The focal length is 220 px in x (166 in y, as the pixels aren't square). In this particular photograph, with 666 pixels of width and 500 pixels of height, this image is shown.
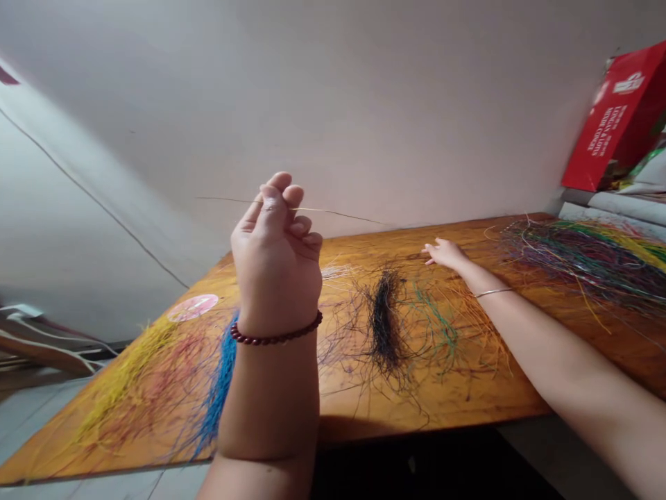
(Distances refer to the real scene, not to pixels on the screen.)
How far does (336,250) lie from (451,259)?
1.369 feet

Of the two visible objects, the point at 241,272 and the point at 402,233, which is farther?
the point at 402,233

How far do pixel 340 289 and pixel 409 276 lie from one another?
0.179 m

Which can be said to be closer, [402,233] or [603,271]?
[603,271]

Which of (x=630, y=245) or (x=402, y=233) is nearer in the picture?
(x=630, y=245)

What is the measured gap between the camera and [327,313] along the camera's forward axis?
48.1 cm

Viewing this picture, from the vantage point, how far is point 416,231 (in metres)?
0.750

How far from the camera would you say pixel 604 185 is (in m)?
0.504

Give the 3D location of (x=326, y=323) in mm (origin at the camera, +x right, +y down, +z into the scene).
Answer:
(-11, 198, 451)

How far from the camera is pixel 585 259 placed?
34.8cm

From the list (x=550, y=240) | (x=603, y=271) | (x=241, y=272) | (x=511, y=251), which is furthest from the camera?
(x=511, y=251)

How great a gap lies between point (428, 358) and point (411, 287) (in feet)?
0.664

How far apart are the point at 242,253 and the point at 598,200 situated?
93.3 cm

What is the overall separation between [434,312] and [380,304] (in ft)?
0.362

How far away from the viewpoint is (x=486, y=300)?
309mm

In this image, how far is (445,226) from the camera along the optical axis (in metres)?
0.743

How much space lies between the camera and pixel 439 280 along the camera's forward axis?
1.595 ft

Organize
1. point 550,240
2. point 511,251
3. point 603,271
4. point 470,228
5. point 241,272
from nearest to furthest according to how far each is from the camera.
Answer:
point 241,272 < point 603,271 < point 550,240 < point 511,251 < point 470,228

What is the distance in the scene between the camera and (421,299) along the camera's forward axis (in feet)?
1.466

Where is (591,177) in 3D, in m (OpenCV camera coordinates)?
(0.773, -0.293, 0.528)

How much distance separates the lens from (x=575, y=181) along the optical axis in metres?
0.579

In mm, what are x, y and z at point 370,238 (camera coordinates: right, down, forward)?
(138, -53, 782)

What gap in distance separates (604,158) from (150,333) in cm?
127.4
